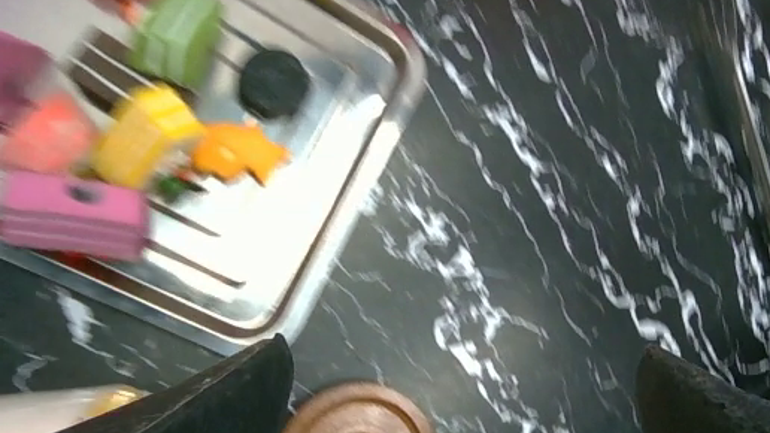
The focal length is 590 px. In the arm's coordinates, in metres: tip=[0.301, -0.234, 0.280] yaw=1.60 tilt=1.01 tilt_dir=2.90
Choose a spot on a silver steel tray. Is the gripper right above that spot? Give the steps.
Silver steel tray: pixel (230, 273)
Going straight down, the gripper lands at: (316, 335)
Gap right in the image ≈ -0.056 m
Gap up in the image ≈ 0.040 m
Image right, in the arm's axes = (cos(yaw), sin(yaw)) = (cos(1.60), sin(1.60)) = (-0.029, 1.000)
Image up, in the arm's axes = (-sin(yaw), cos(yaw)) = (-1.000, -0.029)
Move = gap right × image right + gap up × image up = -0.056 × (-0.029, 1.000) + 0.040 × (-1.000, -0.029) = (-0.038, -0.057) m
Target = tip + move = (0.301, -0.234) + (-0.038, -0.057) = (0.263, -0.291) m
Distance to move = √((-0.038)² + (-0.057)²) = 0.069 m
Lined up (within 0.02 m)? 0.069 ≥ 0.02, so no
